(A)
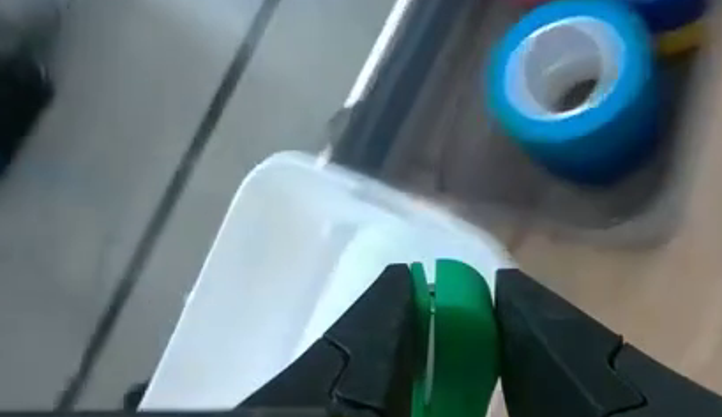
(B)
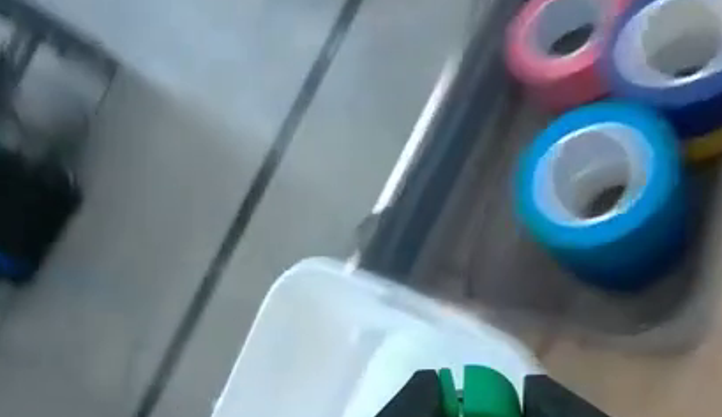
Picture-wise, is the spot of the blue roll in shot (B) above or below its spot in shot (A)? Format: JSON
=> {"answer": "below"}
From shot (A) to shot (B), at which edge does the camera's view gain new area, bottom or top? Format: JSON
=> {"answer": "top"}
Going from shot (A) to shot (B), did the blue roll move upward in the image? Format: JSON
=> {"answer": "no"}
